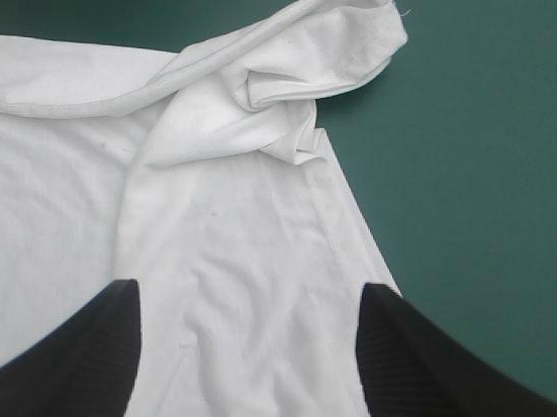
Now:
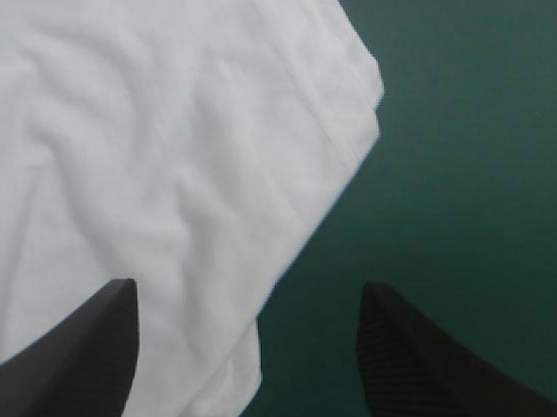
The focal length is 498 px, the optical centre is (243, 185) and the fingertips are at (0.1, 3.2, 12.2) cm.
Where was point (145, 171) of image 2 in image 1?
[254, 359]
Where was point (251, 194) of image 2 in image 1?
[325, 389]
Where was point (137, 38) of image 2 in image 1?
[263, 273]
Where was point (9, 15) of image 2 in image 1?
[189, 249]
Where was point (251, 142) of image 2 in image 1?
[328, 351]
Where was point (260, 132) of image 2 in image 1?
[334, 345]
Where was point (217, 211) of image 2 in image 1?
[301, 397]
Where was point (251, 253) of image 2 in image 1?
out of view
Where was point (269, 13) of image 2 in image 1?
[344, 269]
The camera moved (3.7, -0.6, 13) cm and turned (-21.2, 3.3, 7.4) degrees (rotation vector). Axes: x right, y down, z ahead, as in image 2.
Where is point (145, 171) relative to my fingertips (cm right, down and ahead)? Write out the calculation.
In image 1: (254, 359)
Lens distortion: small
With the camera's turn undone = (254, 359) rotated by (21.2, -3.3, -7.4) degrees = (235, 168)
Disparity in x = 235 - 145 = 90 px
Pixels from centre = 235 - 243 = -8 px
Depth = (focal length × move right - pixels from centre × move ahead) / disparity = (498 × 3.7 - (-8) × 13) / 90 = (1842.6 - (-104)) / 90 = 1946.6 / 90 = 21.6 cm
Right of the camera = (x - centre x) × depth / focal length = (145 - 243) × 21.6 / 498 = -4.3 cm
Down from the camera = (y - centre y) × depth / focal length = (171 - 185) × 21.6 / 498 = -0.6 cm
Offset = (right, down, depth) - fingertips = (-4.3, -0.6, 21.6) - (0.1, 3.2, 12.2) = (-4.4, -3.8, 9.4) cm
Between the fingers? no
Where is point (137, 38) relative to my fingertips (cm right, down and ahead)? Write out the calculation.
In image 1: (263, 273)
Lens distortion: small
With the camera's turn undone = (263, 273) rotated by (21.2, -3.3, -7.4) degrees = (233, 86)
Disparity in x = 233 - 137 = 96 px
Pixels from centre = 233 - 243 = -10 px
Depth = (focal length × move right - pixels from centre × move ahead) / disparity = (498 × 3.7 - (-10) × 13) / 96 = (1842.6 - (-130)) / 96 = 1972.6 / 96 = 20.5 cm
Right of the camera = (x - centre x) × depth / focal length = (137 - 243) × 20.5 / 498 = -4.4 cm
Down from the camera = (y - centre y) × depth / focal length = (38 - 185) × 20.5 / 498 = -6.1 cm
Offset = (right, down, depth) - fingertips = (-4.4, -6.1, 20.5) - (0.1, 3.2, 12.2) = (-4.5, -9.3, 8.3) cm
Between the fingers? no
